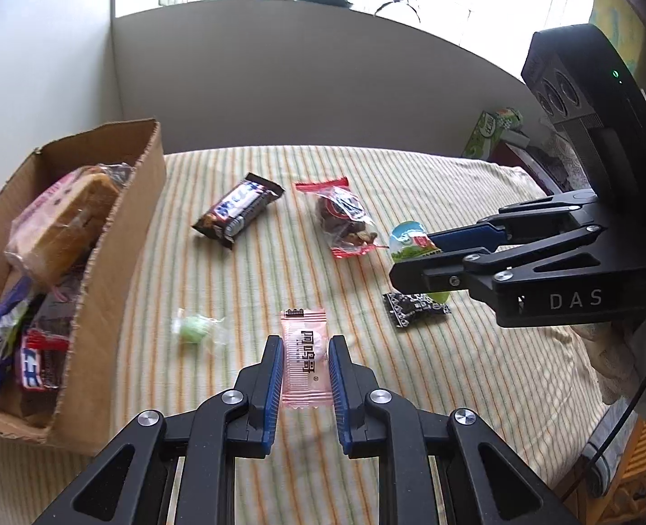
Q: Can you tell if the black sachet seen at (415, 308) is closer to the camera than the torn cardboard box seen at (129, 224)? Return JSON.
A: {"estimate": false}
Q: Estimate the distance between the camera and the pink sachet seen at (305, 360). Report lengths in millimeters. A rough figure will do. Return JSON.
A: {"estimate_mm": 118}
Q: From the camera, how far is the point at (122, 377)? Report lengths in millimeters. A rough figure will do. Return JSON.
A: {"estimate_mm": 123}
Q: For the log: distance between the small green wrapped candy seen at (195, 328) and the torn cardboard box seen at (129, 224)? Report lengths in millimeters. A rough figure will do. Return JSON.
A: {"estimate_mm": 81}
